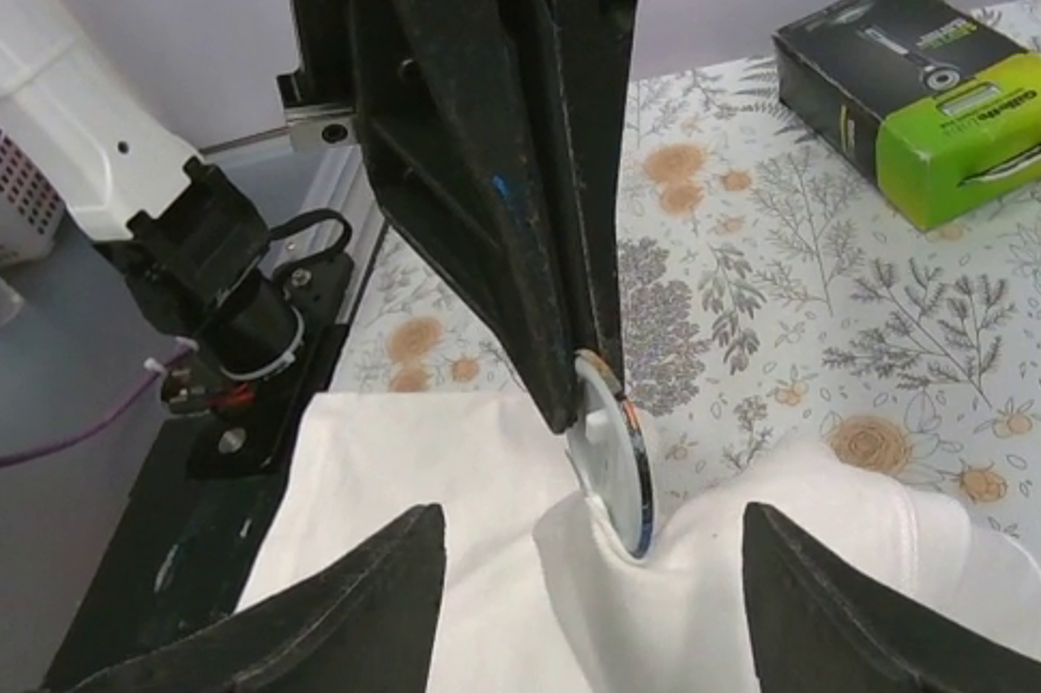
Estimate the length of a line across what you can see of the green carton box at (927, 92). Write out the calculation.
True span ≈ 11.1 cm
Opposite edges: (857, 168), (988, 29)
Span in the image = sqrt((988 - 857)^2 + (168 - 29)^2) = 191 px
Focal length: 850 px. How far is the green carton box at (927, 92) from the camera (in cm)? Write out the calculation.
Depth = focal length * true span / span in the image = 850 * 11.1 / 191 = 49.4 cm
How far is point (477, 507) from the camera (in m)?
0.458
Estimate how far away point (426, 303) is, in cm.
58.3
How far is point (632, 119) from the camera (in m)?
0.647
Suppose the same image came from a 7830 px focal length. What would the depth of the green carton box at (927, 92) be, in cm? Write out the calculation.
Depth = focal length * true span / span in the image = 7830 * 11.1 / 191 = 455.0 cm
